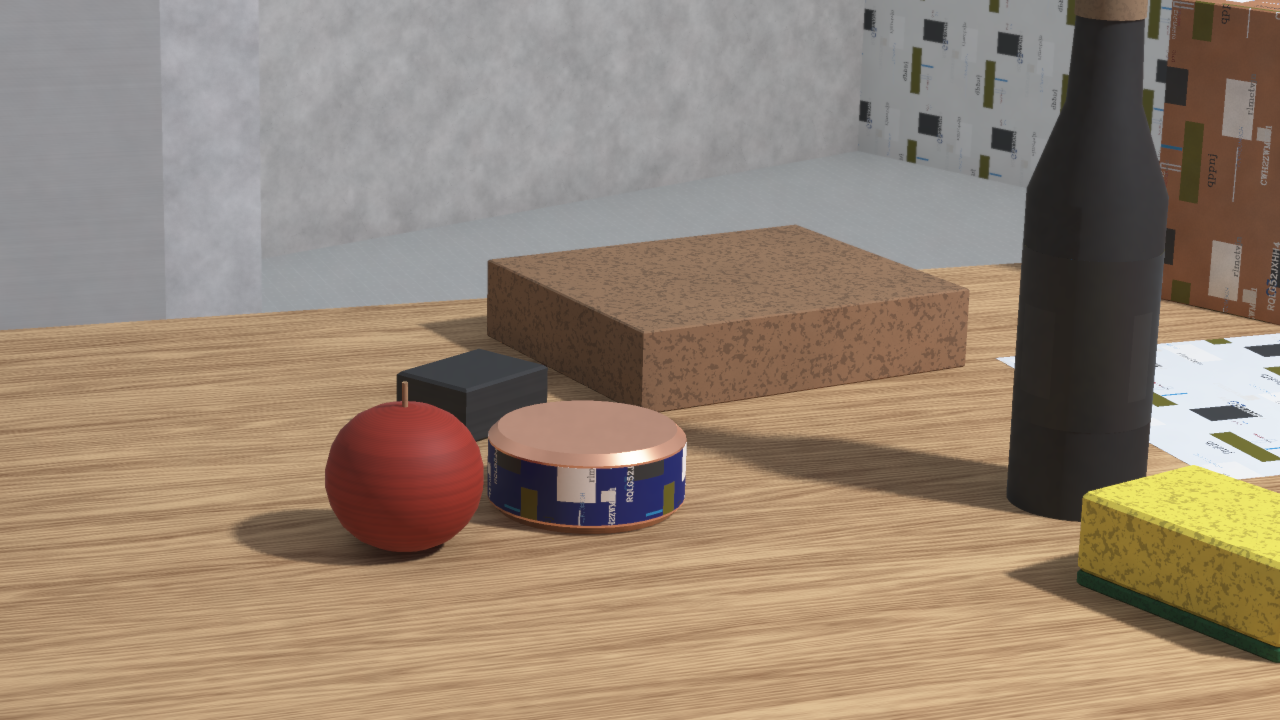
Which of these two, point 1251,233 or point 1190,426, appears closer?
point 1190,426

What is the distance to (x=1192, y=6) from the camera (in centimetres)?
151.7

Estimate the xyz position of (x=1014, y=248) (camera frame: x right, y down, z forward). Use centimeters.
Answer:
(67.0, -20.0, 497.2)

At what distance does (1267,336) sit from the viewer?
4.903 ft

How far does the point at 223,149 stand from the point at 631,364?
267.0 cm

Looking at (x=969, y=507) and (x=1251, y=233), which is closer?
(x=969, y=507)

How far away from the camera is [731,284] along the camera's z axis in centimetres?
140.5

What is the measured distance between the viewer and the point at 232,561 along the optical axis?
1.118 meters

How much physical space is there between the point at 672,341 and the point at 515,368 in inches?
3.09

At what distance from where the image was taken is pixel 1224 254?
153.2 centimetres

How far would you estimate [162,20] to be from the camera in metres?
3.837

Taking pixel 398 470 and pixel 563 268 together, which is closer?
pixel 398 470

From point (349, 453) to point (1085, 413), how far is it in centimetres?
31.3

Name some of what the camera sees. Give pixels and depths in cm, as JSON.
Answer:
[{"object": "block", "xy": [477, 387], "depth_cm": 127.0}, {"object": "bottle", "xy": [1090, 278], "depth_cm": 116.3}]

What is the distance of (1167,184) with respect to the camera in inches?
60.98

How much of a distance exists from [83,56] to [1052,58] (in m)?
2.304

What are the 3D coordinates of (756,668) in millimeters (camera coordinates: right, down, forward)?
(43, 114, 1024)

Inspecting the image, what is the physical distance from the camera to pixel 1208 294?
154.4 centimetres
